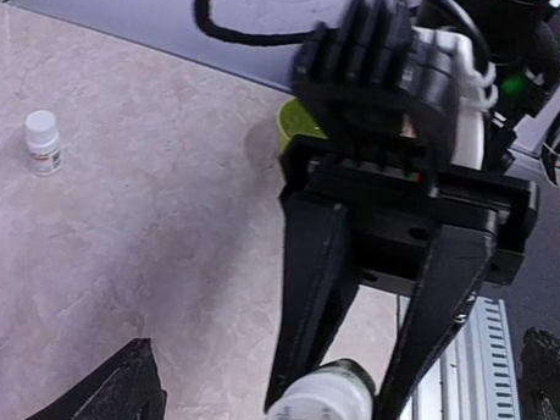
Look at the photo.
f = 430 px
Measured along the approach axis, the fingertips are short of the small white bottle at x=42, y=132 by 235 millimetres.
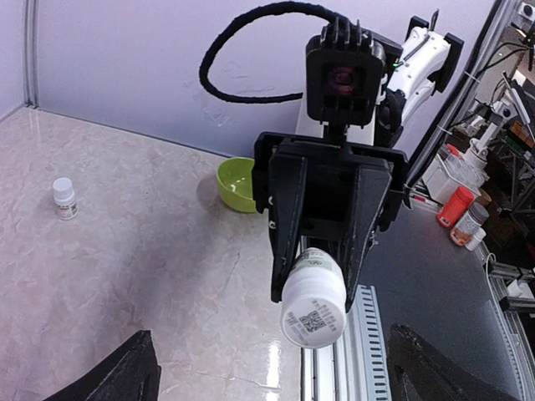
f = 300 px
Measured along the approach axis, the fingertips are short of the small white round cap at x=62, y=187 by 252 millimetres.
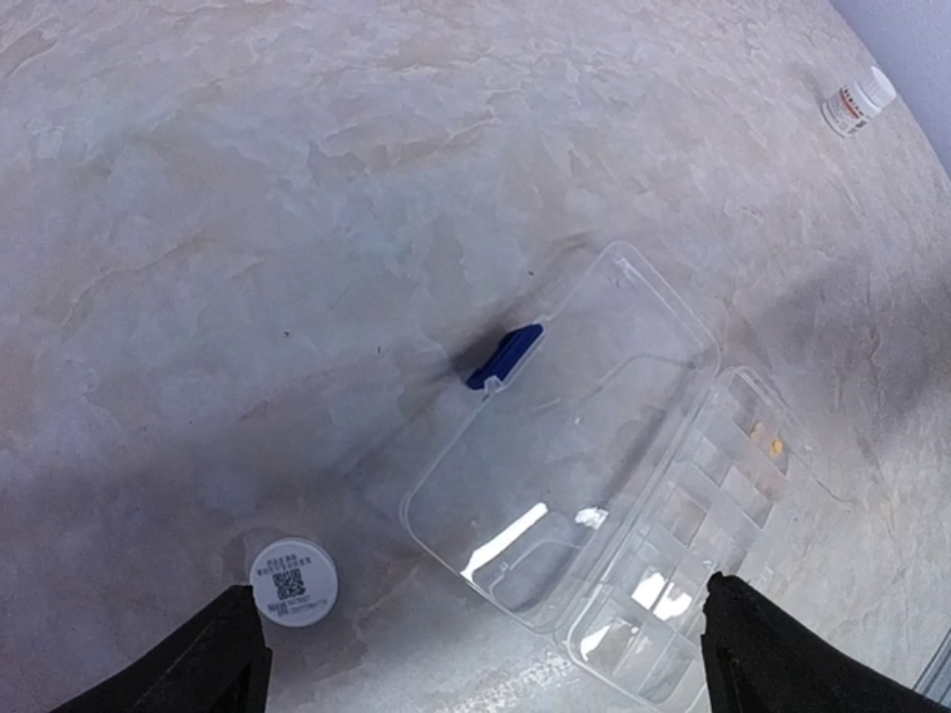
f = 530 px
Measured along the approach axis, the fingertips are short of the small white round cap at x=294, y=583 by 29 millimetres.
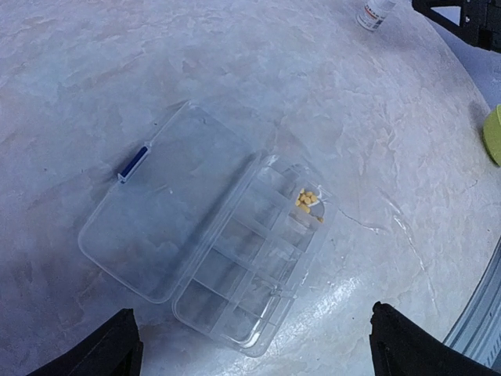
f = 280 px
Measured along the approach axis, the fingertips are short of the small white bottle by 300 millimetres.
